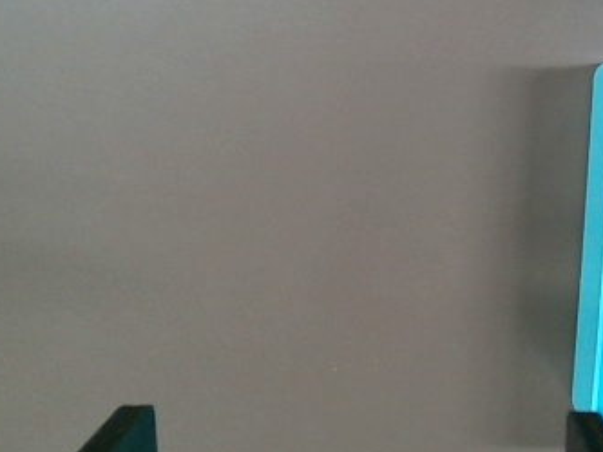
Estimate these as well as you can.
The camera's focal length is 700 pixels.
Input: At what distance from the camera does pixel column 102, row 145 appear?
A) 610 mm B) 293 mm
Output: A) 610 mm
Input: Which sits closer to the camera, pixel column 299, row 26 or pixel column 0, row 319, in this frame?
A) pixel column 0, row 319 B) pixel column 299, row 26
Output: B) pixel column 299, row 26
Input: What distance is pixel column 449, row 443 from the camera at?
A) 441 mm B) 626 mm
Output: B) 626 mm
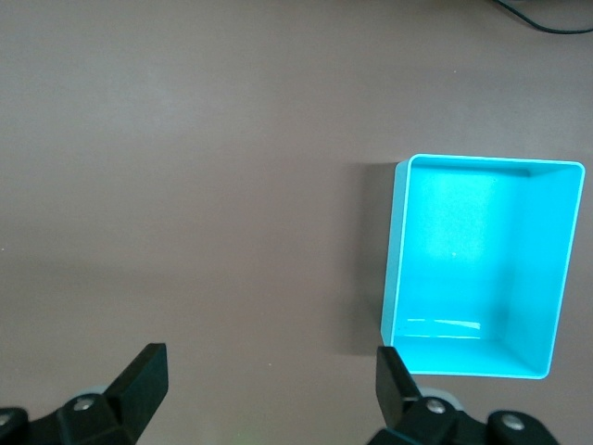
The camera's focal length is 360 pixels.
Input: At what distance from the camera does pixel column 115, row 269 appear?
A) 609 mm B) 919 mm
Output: A) 609 mm
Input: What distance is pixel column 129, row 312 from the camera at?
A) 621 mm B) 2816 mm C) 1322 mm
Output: A) 621 mm
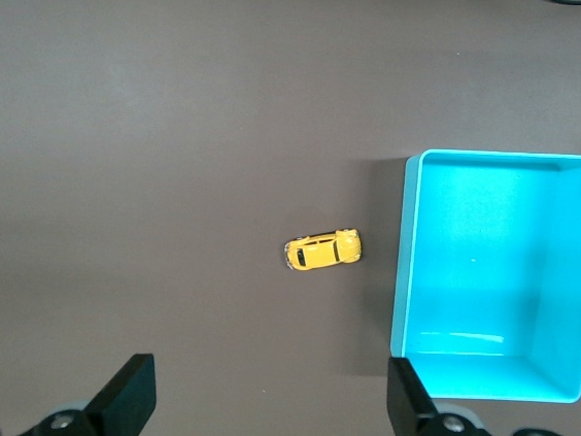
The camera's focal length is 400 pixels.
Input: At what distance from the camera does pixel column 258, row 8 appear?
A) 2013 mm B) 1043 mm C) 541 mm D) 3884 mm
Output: C) 541 mm
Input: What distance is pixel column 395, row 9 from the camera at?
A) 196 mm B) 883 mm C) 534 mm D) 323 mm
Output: C) 534 mm
